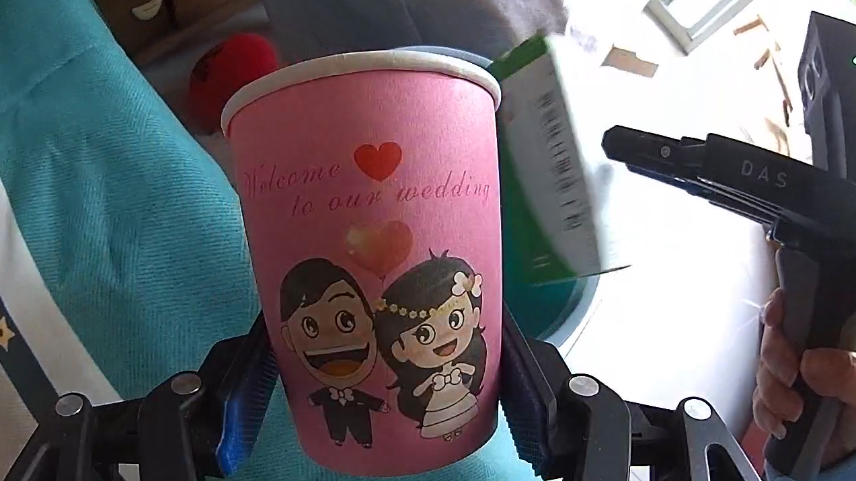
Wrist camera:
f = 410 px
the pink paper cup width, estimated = 2.2 in
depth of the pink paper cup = 3.0 in
